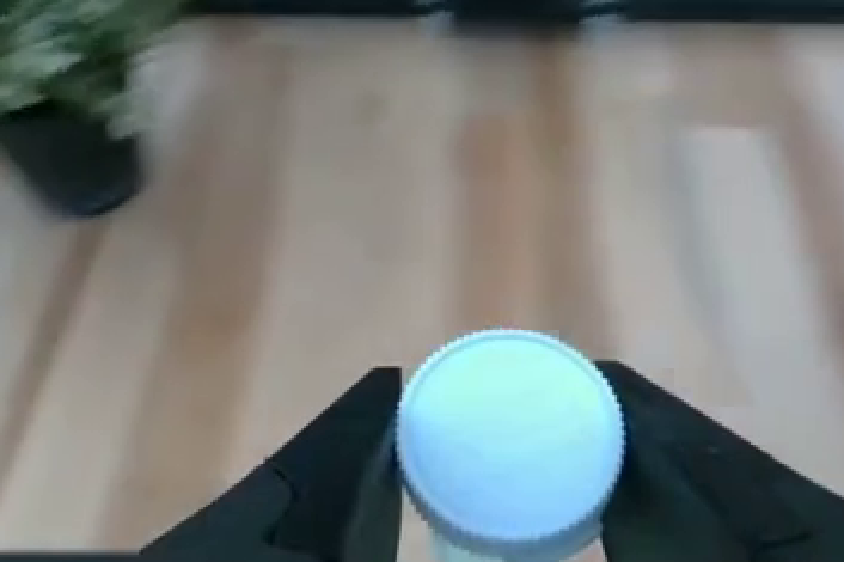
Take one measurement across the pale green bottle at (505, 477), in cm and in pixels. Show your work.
Physical size ≈ 2.5 cm
Edge pixels: (419, 511), (622, 433)
Size in the image = √((622 - 419)² + (511 - 433)²) = 217 px
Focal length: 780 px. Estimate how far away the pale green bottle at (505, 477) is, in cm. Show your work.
Distance from the camera = focal length × physical size / size in the image = 780 × 2.5 / 217 = 9.0 cm
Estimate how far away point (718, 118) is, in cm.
44.7
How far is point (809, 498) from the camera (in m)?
0.067
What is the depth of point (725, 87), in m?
0.465
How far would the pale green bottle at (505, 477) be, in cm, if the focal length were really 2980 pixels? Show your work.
Distance from the camera = focal length × physical size / size in the image = 2980 × 2.5 / 217 = 34.3 cm
